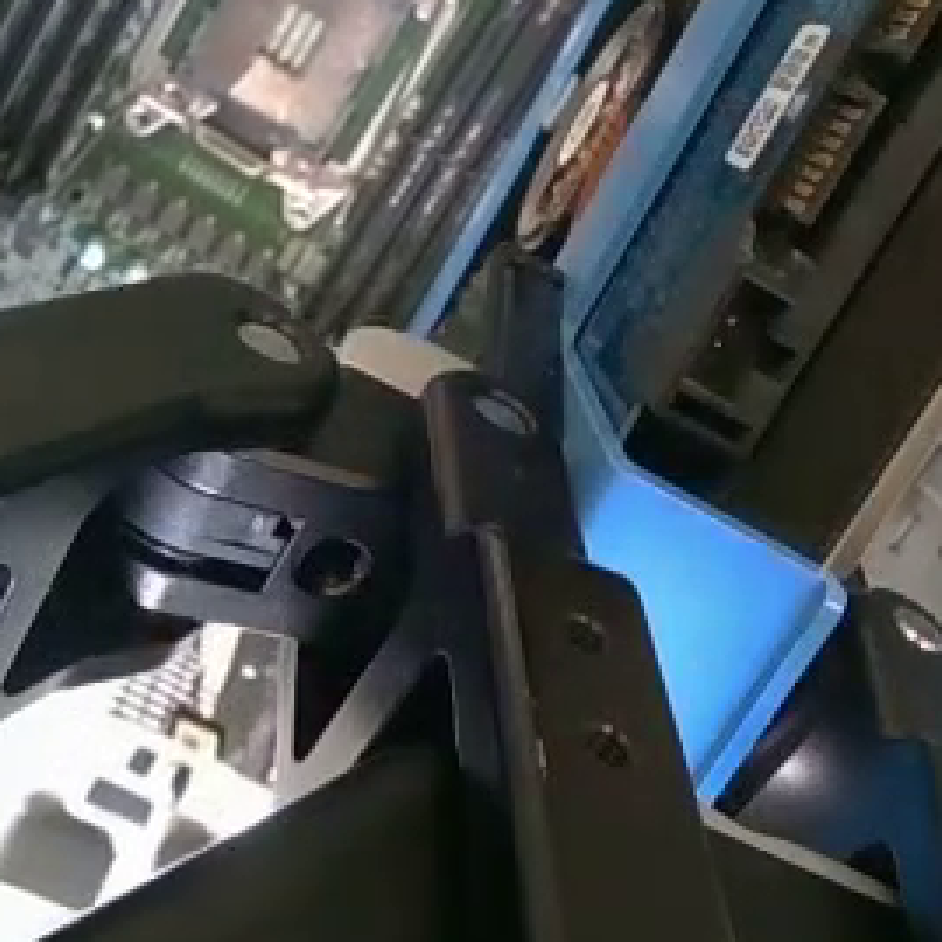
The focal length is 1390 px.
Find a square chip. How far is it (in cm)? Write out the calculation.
Pixel: (306, 19)
Edges: (217, 3), (360, 84)
Apparent size = √((360 - 217)² + (84 - 3)²) = 164 px
Actual size ≈ 5.1 cm
Distance from the camera = focal length · actual size / apparent size = 1390 · 5.1 / 164 = 43.2 cm
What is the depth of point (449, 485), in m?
0.106
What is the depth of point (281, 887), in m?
0.075
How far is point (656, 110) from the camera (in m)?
0.176
